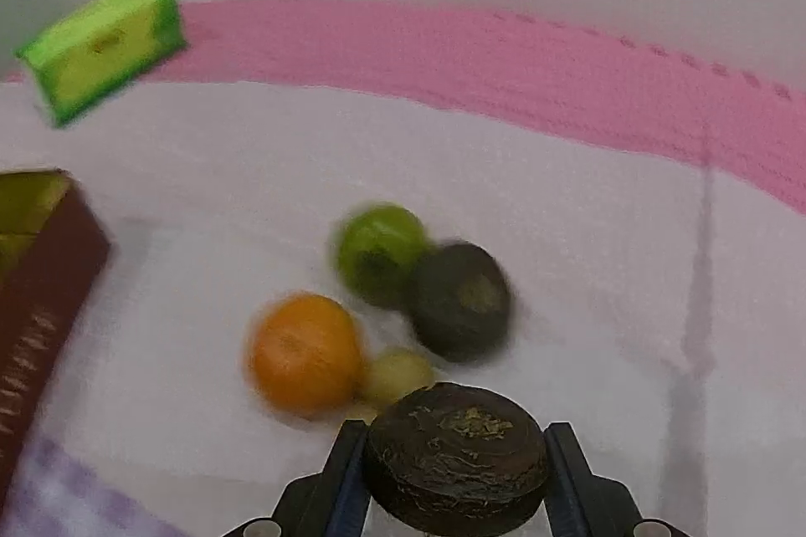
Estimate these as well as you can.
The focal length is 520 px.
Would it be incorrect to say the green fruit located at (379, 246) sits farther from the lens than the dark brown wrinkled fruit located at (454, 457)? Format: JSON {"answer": "no"}
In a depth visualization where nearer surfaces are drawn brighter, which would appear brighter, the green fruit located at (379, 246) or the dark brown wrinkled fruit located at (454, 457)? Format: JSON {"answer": "the dark brown wrinkled fruit"}
